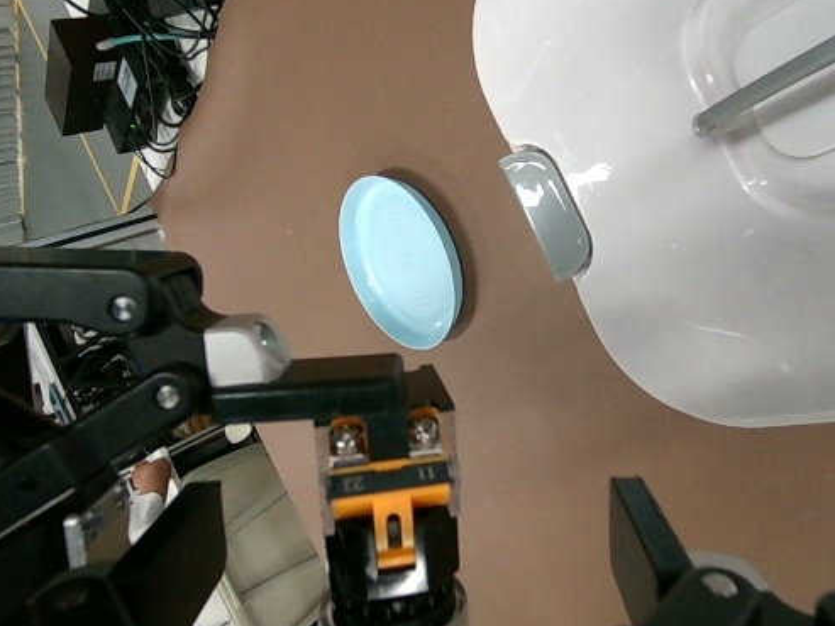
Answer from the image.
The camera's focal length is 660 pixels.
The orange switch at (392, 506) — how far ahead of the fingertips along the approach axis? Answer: About 4.2 cm.
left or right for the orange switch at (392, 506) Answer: Left for the orange switch at (392, 506).
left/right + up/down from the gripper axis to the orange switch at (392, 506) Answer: Move the gripper 1.0 cm left and 2.6 cm down.
